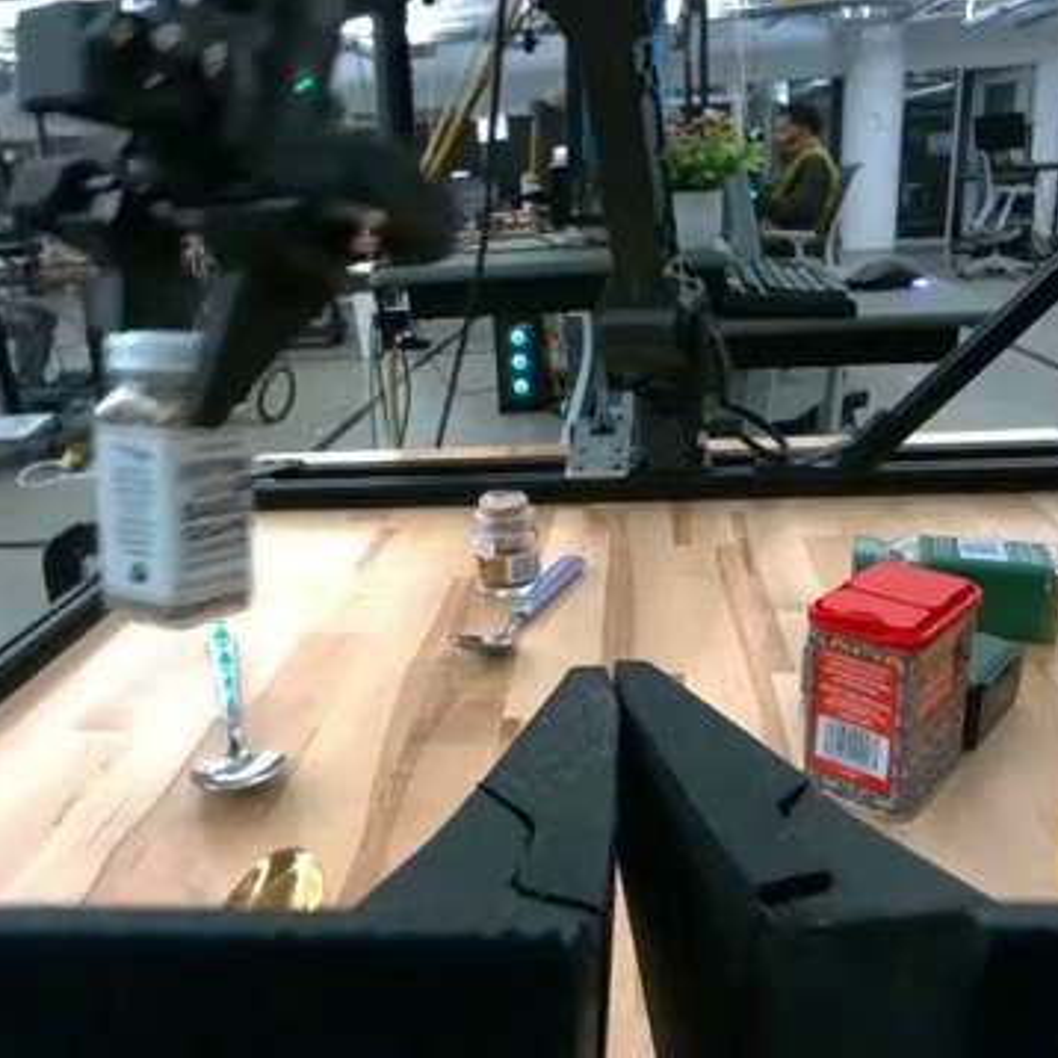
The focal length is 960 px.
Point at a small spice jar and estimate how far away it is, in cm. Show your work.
Location: (506, 551)
Endpoints: (506, 492), (506, 592)
Span in the image = 592 - 492 = 100 px
True span ≈ 6.3 cm
Distance = focal length * true span / span in the image = 960 * 6.3 / 100 = 60.5 cm
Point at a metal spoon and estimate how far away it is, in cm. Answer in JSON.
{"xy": [483, 642], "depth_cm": 51.7}
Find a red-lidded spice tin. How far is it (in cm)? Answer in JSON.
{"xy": [888, 642], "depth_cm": 34.8}
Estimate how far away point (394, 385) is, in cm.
142.9
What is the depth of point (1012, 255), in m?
4.544
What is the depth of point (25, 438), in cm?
430.0
